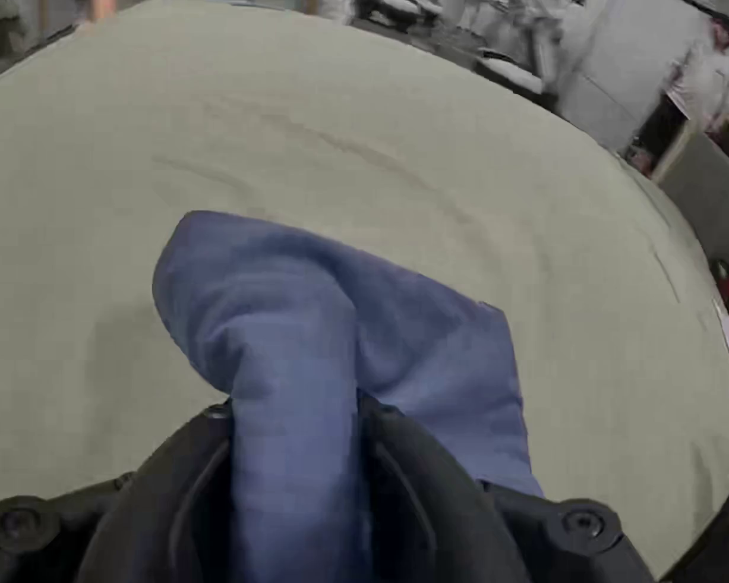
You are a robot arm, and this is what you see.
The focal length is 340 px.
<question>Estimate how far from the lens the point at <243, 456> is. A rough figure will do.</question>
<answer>7 cm.</answer>
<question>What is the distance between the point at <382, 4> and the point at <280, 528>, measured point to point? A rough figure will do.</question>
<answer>380 cm.</answer>
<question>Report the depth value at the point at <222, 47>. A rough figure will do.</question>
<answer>40 cm.</answer>
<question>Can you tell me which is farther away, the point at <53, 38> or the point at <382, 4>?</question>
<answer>The point at <382, 4>.</answer>
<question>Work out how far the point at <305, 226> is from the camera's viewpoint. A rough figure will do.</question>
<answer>24 cm.</answer>
